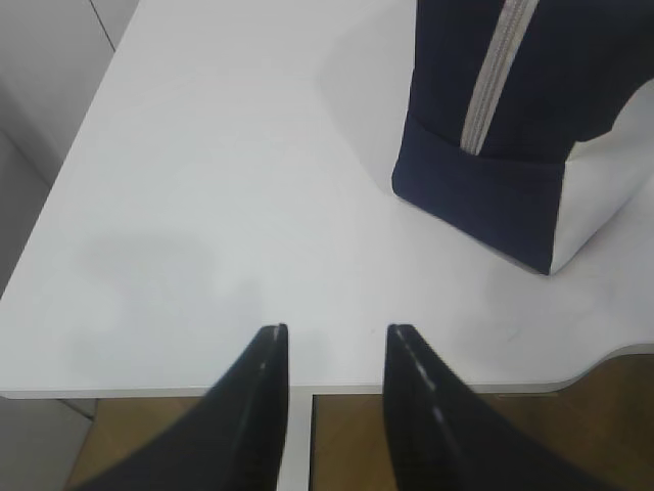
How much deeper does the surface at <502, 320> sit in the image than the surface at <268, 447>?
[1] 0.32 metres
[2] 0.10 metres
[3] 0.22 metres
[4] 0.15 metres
[3] 0.22 metres
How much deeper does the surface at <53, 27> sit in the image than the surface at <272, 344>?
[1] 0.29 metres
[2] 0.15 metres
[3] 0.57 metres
[3] 0.57 metres
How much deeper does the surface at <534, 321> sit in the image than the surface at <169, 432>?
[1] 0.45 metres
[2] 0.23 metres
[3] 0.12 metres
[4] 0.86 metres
[2] 0.23 metres
